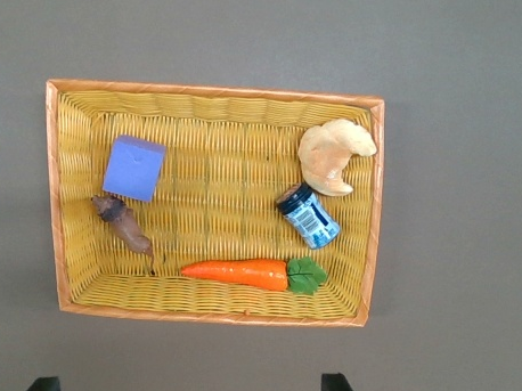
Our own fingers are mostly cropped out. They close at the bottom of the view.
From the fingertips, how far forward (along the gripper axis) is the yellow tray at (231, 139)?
The yellow tray at (231, 139) is 0.427 meters ahead.

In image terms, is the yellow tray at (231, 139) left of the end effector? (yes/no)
no

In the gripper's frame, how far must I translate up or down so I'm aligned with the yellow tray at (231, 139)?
It's 0.117 meters up.

